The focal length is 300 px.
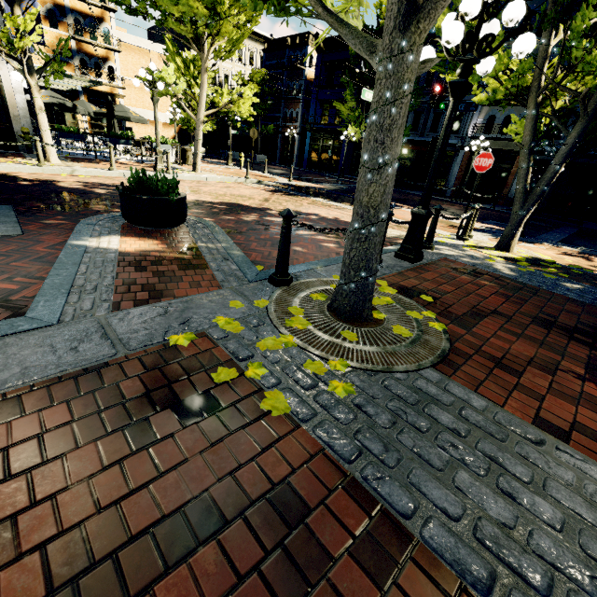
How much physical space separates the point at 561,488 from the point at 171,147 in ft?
61.2

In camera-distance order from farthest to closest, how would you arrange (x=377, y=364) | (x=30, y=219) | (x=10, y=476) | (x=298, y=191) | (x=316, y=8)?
1. (x=298, y=191)
2. (x=30, y=219)
3. (x=316, y=8)
4. (x=377, y=364)
5. (x=10, y=476)

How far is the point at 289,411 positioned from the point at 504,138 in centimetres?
2399

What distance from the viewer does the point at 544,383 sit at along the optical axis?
8.20 feet

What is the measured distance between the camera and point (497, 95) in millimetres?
6160

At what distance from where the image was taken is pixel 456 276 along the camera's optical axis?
15.9ft

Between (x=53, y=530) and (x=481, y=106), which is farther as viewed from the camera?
(x=481, y=106)

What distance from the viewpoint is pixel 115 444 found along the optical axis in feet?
5.06

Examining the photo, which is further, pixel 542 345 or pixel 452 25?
pixel 452 25

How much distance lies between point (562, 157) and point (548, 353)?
5.25 meters

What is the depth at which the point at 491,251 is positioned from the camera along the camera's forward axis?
6730 millimetres

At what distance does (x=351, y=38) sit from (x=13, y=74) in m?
14.9

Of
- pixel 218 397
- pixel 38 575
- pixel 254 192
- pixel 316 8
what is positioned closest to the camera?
pixel 38 575

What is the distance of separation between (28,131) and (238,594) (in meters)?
16.7

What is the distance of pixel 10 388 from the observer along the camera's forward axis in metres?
1.74

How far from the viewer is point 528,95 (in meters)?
6.27

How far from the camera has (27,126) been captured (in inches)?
469

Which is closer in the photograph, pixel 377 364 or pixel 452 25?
pixel 377 364

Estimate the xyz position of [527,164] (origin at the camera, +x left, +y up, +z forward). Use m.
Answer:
(-4.81, 2.81, 6.27)

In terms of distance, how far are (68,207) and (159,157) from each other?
742cm

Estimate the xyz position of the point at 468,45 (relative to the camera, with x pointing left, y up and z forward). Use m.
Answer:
(-2.26, 3.36, 3.96)

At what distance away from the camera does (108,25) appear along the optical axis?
2420 centimetres

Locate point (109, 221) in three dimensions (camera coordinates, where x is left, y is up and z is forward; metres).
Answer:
(3.18, 1.30, 5.02)
